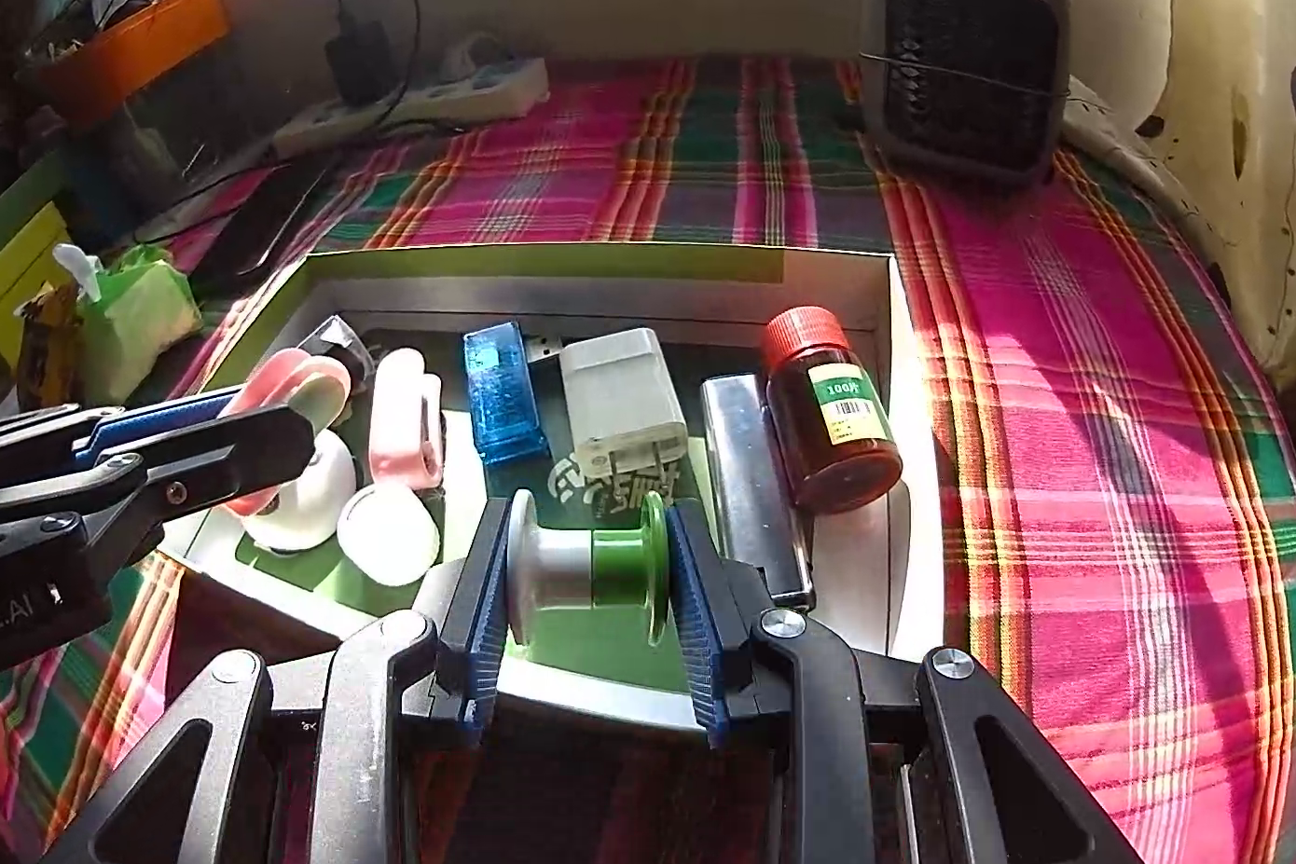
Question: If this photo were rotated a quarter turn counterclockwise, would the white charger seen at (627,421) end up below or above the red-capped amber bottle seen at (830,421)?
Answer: below

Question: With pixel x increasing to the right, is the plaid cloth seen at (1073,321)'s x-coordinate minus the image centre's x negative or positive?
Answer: positive

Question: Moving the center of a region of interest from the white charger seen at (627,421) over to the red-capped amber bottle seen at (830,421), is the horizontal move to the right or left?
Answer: right

